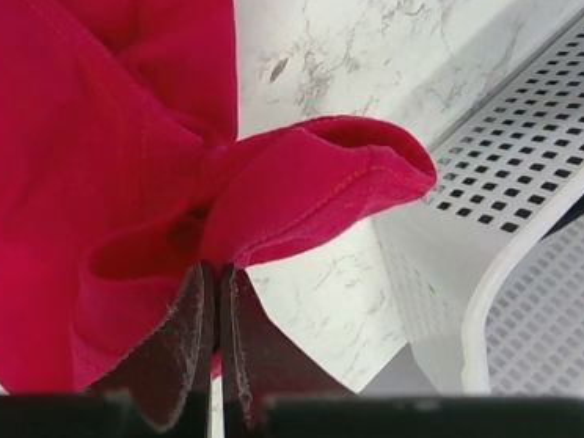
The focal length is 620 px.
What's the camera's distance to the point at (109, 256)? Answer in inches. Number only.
6.8
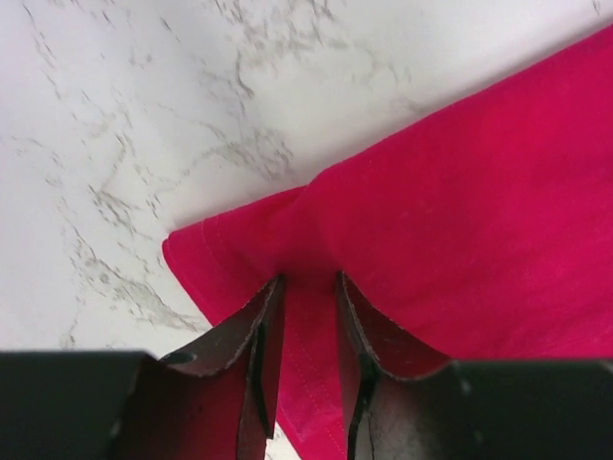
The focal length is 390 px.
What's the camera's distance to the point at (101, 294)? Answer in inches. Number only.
6.7
